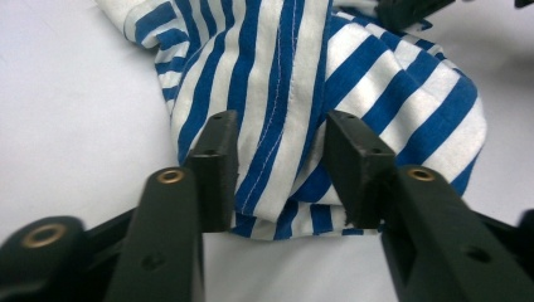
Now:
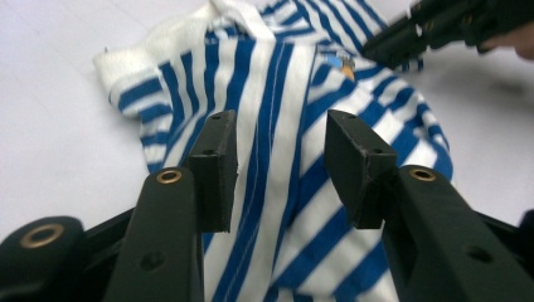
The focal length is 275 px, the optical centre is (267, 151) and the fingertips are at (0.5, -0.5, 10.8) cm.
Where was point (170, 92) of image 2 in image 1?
[184, 17]
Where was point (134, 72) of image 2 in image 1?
[143, 2]
